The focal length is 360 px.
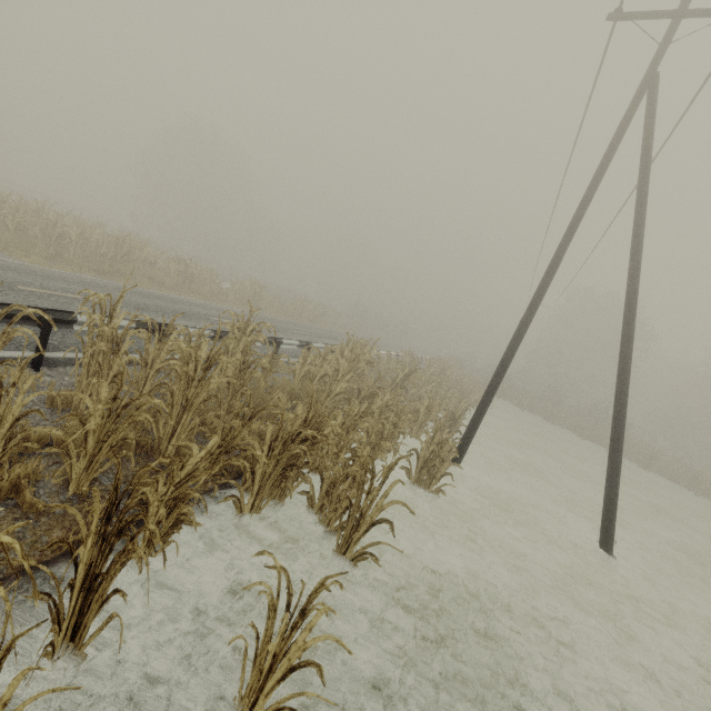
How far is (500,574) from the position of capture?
20.7 feet

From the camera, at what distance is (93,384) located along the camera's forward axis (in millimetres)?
4551

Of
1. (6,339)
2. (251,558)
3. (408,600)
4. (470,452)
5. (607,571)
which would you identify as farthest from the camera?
(470,452)

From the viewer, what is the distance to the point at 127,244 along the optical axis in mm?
15828

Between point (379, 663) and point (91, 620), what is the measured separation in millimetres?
2817

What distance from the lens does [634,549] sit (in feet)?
34.6

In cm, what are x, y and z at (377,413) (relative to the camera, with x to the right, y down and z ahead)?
(50, 134, 816)

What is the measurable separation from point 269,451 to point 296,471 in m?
0.53

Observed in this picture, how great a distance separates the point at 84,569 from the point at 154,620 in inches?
46.1

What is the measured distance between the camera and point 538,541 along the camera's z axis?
8336mm

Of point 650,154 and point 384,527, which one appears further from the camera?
point 650,154

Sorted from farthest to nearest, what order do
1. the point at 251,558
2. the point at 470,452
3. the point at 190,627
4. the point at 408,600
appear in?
1. the point at 470,452
2. the point at 408,600
3. the point at 251,558
4. the point at 190,627

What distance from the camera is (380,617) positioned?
14.2ft

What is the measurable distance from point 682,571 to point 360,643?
11.8 metres

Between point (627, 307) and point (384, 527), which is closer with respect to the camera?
point (384, 527)

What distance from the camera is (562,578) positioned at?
23.4 ft

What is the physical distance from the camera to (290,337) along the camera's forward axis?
16.8 metres

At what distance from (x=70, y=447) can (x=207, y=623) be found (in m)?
2.16

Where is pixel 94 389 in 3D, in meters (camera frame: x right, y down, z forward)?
(-3.37, 0.44, 4.60)

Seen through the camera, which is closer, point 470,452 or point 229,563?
point 229,563

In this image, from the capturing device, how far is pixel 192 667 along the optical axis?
303 centimetres
